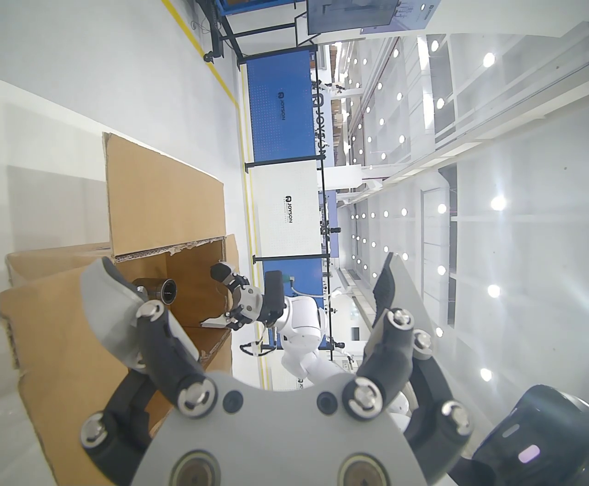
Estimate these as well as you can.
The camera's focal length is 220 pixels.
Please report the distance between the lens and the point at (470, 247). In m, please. Around 4.03 m.
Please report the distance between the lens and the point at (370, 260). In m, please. Around 7.21 m.
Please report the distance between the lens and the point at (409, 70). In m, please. Around 4.56 m.
